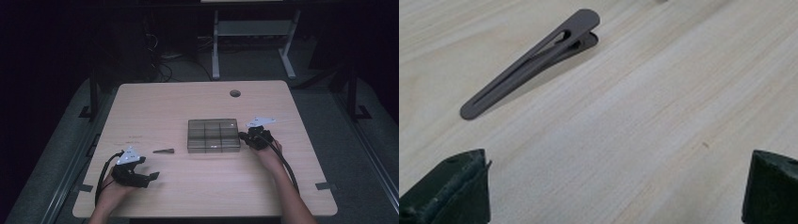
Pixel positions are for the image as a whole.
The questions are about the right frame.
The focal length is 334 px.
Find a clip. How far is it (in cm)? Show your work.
Position in the image: (533, 61)
Endpoints: (471, 119), (599, 17)
Span in pixels = √((599 − 471)² + (119 − 17)²) = 164 px
Real span ≈ 7.6 cm
Depth = focal length × real span / span in pixels = 334 × 7.6 / 164 = 15.5 cm
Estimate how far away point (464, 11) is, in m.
0.18
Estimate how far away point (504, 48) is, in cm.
16.7
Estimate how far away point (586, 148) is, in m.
0.14
